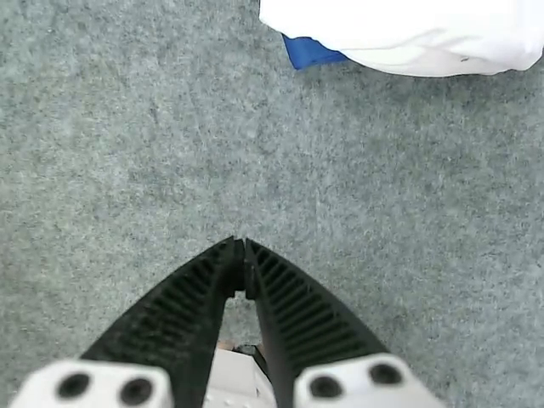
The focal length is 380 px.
Compute the depth of point (154, 183) in camera coordinates.

Point (154, 183) lies at roughly 23.2 centimetres from the camera.

How far off is point (514, 113) from whoever took this picture?

Point (514, 113) sits 24.4 centimetres from the camera.

What is the depth value of point (205, 218)?

The camera is separated from point (205, 218) by 23.5 centimetres.

Point (295, 209) is how far from the camera?

Looking through the camera, point (295, 209) is about 23.8 centimetres away.

Which has the larger distance to the camera, point (173, 337) or point (30, 287)?

Of point (173, 337) and point (30, 287), the one farther from the camera is point (30, 287).

